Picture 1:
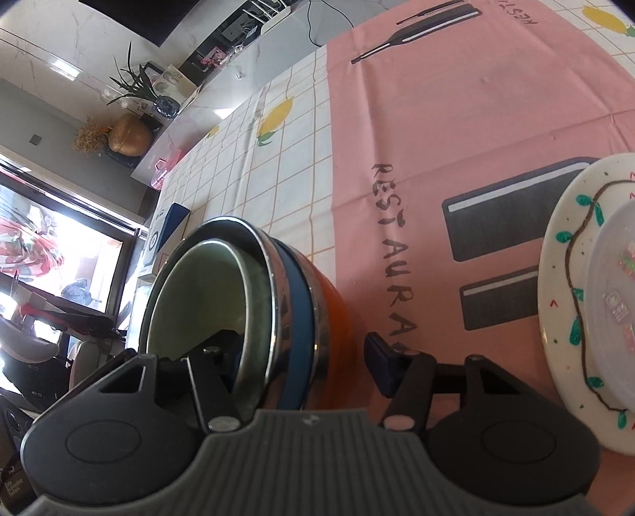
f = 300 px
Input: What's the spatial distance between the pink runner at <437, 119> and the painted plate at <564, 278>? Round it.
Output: 15 centimeters.
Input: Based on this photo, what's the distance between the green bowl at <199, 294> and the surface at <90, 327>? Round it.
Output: 114 centimeters.
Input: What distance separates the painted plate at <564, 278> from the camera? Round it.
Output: 9 centimeters.
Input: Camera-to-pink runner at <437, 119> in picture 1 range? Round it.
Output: 19 centimeters.
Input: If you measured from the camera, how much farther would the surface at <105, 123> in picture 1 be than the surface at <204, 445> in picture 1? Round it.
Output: 158 centimeters.
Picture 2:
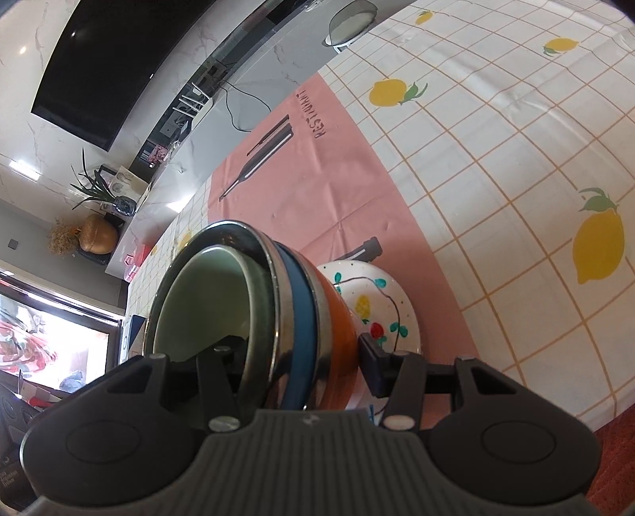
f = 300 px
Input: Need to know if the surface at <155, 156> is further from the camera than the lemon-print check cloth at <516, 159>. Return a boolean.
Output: True
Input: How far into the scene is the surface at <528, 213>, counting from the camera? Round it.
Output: 15 centimeters.
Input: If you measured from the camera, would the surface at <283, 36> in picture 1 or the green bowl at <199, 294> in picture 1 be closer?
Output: The green bowl at <199, 294> in picture 1.
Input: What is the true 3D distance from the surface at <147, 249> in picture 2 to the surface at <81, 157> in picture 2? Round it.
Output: 83 centimeters.
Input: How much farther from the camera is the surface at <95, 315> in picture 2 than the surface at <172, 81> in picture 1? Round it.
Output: 66 centimeters.
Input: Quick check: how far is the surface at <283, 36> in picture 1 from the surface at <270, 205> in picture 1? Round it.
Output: 129 centimeters.
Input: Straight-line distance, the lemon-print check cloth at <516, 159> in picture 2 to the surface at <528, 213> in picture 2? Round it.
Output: 5 centimeters.
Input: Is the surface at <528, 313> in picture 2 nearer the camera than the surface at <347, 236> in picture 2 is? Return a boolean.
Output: True
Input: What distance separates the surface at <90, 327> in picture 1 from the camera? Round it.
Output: 91 centimeters.
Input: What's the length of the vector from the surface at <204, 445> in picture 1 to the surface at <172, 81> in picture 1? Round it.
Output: 198 centimeters.
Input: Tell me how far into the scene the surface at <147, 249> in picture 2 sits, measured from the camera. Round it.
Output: 184 centimeters.
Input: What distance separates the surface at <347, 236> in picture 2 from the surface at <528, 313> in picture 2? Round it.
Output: 16 centimeters.
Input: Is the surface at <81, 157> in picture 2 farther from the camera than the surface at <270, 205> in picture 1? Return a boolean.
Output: True
